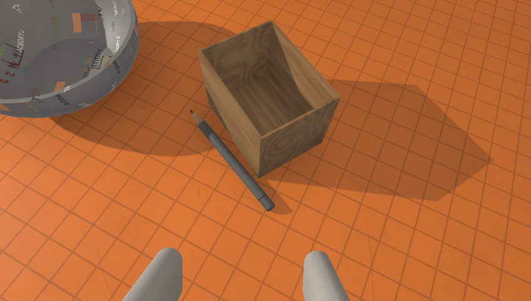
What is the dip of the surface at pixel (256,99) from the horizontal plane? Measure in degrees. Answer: 0
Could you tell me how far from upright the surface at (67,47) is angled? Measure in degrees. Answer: 90
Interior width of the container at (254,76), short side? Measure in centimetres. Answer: 5.8
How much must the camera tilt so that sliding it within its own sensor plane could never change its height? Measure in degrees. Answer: 27
